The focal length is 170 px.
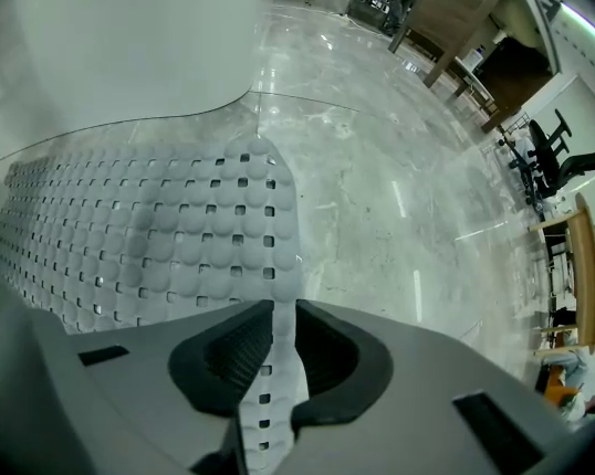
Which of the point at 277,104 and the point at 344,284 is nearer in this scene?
the point at 344,284

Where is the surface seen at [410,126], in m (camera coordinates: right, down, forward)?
(0.256, -0.235, 0.282)

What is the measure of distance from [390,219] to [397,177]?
0.251 ft

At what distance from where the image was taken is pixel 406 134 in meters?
0.265

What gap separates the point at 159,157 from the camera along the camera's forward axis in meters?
0.137

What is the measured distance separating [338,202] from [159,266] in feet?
0.619

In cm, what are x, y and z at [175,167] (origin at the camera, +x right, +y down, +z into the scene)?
(-12.9, -7.2, 14.0)

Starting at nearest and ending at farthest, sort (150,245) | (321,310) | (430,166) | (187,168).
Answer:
(321,310) < (150,245) < (187,168) < (430,166)

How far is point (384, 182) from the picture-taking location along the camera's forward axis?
0.682ft

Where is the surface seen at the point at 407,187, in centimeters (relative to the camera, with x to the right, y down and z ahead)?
(16.6, -7.1, 21.9)

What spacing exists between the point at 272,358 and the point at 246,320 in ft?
0.245

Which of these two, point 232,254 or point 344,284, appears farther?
point 344,284

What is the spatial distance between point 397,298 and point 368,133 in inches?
9.61

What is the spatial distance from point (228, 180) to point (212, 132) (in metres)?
0.080

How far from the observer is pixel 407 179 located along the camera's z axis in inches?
8.83

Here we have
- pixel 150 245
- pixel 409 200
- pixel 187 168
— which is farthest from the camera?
pixel 409 200

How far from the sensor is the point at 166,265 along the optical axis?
0.396 ft

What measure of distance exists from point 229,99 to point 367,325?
0.953 ft

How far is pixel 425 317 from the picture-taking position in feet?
0.584

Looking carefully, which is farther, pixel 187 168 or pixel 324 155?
pixel 324 155

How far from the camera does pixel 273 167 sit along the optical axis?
6.62 inches

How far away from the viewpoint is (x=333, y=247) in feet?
0.546

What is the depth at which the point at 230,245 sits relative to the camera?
140mm
